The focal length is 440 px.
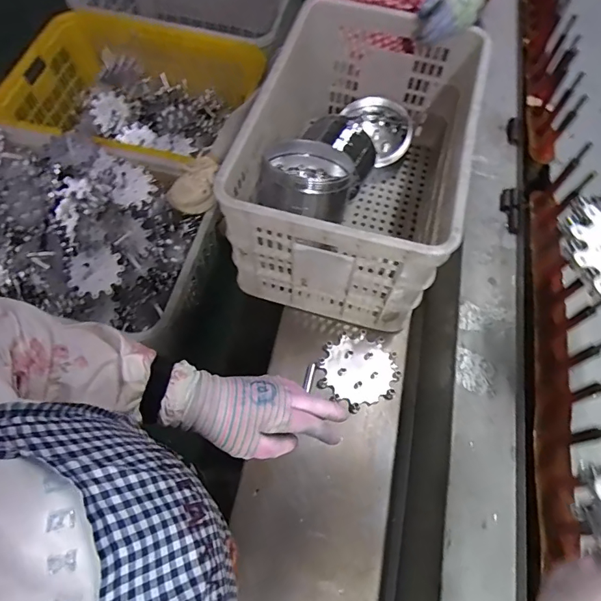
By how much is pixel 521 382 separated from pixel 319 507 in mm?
368

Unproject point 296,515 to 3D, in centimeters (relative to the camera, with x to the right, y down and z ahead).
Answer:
(-0.6, 34.4, 70.6)

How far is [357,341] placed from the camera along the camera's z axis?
824 mm

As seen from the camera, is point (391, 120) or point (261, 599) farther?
point (391, 120)

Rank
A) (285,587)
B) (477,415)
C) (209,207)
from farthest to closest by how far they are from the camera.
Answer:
(209,207)
(285,587)
(477,415)

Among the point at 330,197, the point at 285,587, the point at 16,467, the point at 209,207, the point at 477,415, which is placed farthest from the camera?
the point at 209,207

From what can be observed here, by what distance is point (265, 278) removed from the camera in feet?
2.647

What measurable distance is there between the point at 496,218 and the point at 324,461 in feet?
1.671

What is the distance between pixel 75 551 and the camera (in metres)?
0.237

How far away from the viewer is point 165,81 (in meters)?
1.880

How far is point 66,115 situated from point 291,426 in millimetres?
2202

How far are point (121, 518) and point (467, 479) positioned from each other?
46.1cm

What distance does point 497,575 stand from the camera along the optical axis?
523 mm

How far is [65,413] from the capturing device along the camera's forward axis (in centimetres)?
29.1

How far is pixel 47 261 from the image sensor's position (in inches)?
48.82

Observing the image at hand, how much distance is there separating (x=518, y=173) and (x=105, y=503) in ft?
2.664

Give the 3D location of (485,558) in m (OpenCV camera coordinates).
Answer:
(0.222, 0.310, 0.530)

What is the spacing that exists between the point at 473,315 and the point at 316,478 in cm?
36.4

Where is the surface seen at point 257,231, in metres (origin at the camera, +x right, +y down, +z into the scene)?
(-0.065, -0.106, 0.674)

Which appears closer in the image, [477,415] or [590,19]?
[477,415]

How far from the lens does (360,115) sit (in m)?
1.009

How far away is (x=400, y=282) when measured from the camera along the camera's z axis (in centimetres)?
68.4

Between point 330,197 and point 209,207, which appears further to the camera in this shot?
point 209,207
